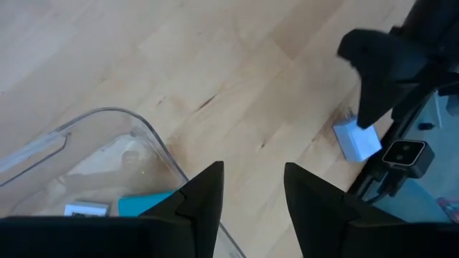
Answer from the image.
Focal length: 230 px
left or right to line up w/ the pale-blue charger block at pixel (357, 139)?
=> right
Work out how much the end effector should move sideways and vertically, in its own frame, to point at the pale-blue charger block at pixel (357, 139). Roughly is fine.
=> right 16 centimeters; down 6 centimeters
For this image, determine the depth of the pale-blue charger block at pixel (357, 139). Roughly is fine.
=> 31 centimeters
